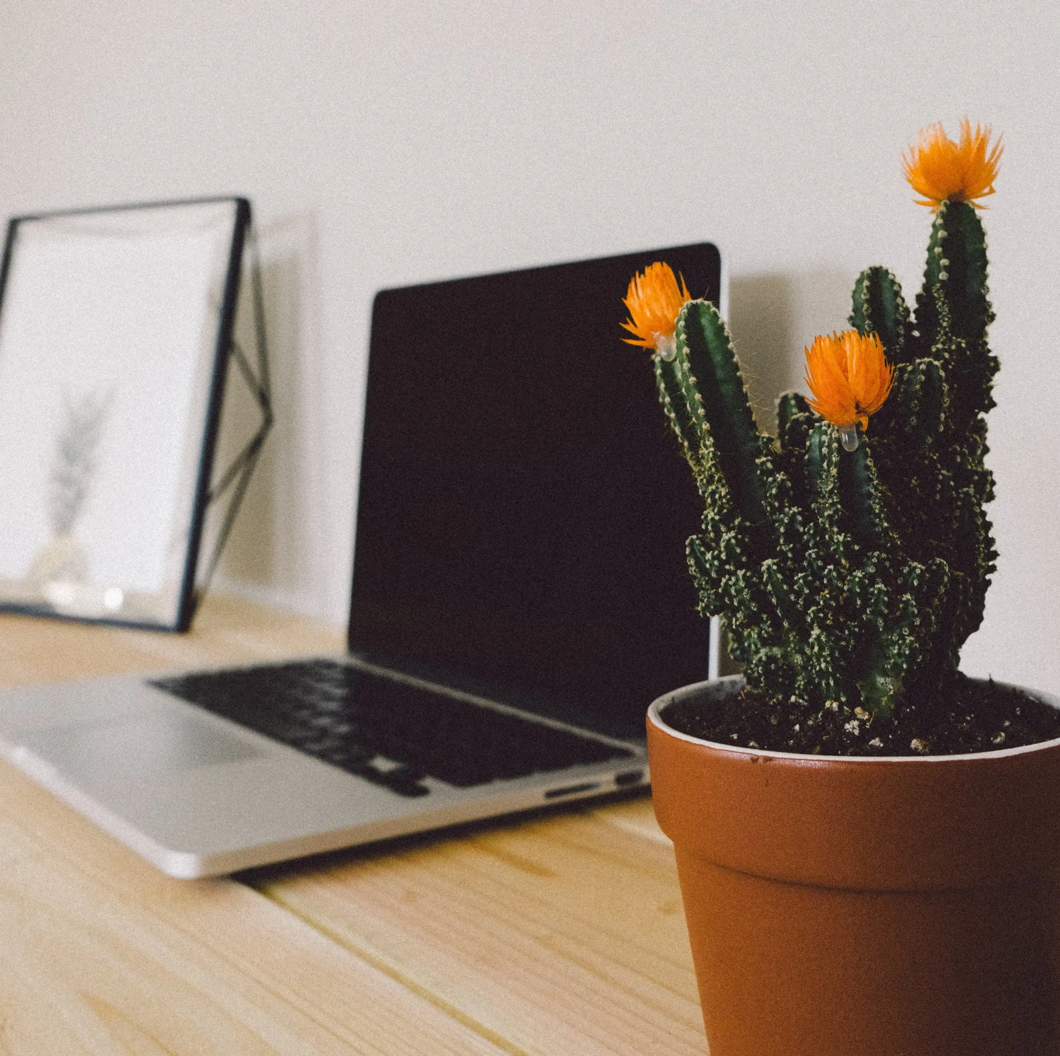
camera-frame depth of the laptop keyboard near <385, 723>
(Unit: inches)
28.9 in
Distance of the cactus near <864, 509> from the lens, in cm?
47.0 cm
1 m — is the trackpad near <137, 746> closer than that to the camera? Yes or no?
yes
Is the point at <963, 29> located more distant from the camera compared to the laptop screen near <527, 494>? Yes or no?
no
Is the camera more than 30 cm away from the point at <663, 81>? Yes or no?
yes
